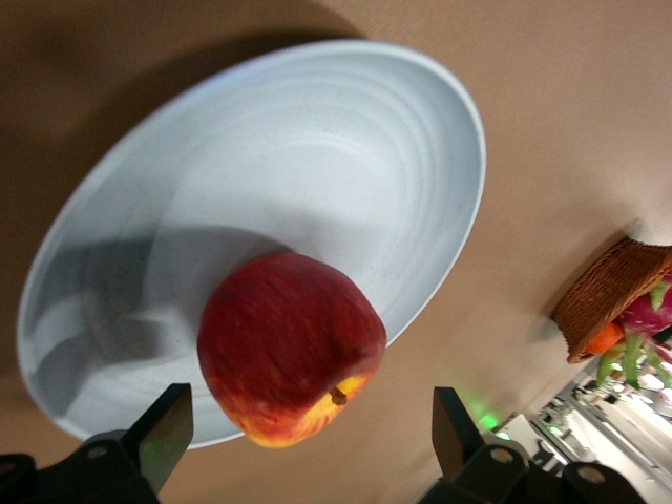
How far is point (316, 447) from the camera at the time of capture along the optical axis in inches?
14.97

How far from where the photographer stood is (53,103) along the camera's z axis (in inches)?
4.04

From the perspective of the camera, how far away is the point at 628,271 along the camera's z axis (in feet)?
1.79

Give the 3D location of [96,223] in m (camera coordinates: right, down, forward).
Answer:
(-0.071, -0.010, 0.117)

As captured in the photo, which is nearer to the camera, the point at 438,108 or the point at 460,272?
the point at 438,108

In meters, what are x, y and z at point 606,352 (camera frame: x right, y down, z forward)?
(0.438, 0.157, 0.661)

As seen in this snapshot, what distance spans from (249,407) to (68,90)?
10.7 centimetres

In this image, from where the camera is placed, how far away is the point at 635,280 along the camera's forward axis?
1.731 feet

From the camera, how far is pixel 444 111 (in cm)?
16.2

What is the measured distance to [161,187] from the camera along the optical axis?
0.13 metres

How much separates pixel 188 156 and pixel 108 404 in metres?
0.10

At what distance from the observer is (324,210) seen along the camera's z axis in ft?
0.60

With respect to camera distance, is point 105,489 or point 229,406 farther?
point 229,406

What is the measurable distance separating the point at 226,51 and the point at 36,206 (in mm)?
70

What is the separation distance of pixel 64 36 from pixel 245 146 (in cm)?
5.4

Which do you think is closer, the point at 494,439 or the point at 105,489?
the point at 105,489

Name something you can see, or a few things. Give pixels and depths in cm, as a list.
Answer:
- blue plate (315, 138): 15.2 cm
- apple (289, 347): 13.6 cm

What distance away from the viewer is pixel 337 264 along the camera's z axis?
212 mm
